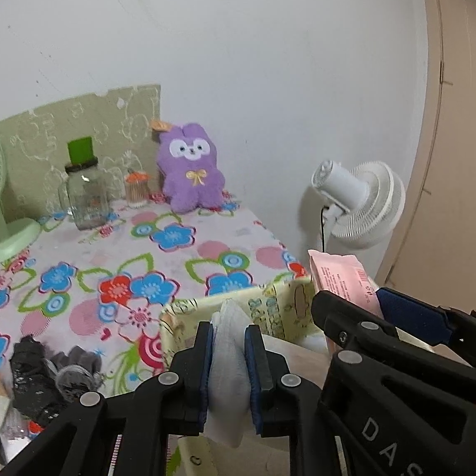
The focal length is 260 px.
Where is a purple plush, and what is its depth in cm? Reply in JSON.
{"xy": [194, 181], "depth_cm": 50.7}
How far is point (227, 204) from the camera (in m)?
0.570
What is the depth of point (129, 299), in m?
0.325
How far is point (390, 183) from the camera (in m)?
0.557
